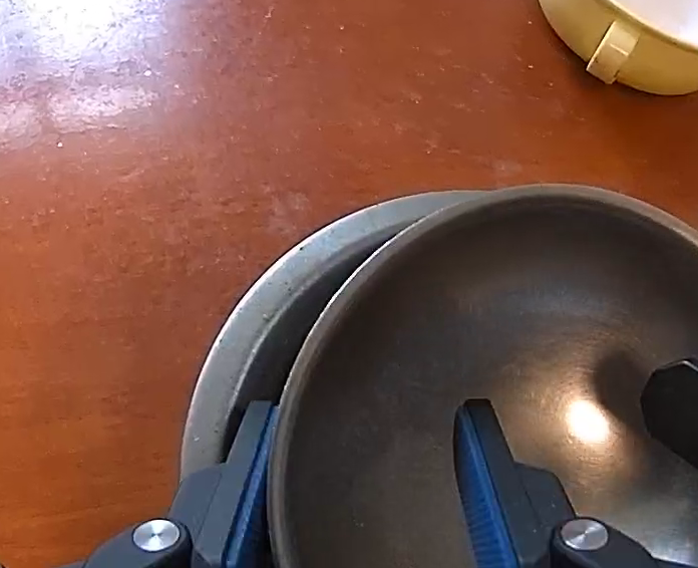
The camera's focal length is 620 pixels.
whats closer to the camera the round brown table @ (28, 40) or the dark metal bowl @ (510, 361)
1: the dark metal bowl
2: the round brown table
1

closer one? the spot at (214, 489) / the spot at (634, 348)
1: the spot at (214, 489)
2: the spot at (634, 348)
1

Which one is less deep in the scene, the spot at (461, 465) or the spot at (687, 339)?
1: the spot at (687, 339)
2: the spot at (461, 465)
2

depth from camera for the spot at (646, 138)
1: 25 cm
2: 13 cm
1

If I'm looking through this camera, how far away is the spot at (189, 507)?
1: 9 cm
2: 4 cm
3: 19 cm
1

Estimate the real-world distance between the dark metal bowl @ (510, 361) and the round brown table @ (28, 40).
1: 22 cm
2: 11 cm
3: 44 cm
1

